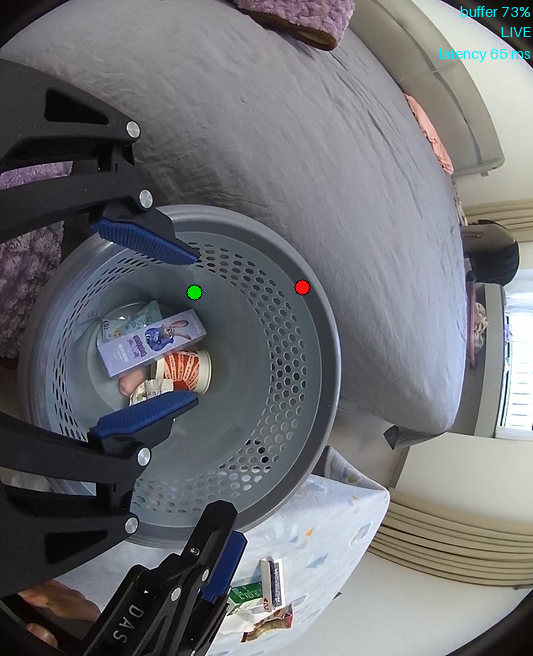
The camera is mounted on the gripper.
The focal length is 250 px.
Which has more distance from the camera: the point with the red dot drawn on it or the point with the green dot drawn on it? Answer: The point with the green dot drawn on it.
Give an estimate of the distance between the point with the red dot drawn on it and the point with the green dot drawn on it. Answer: Approximately 144 mm.
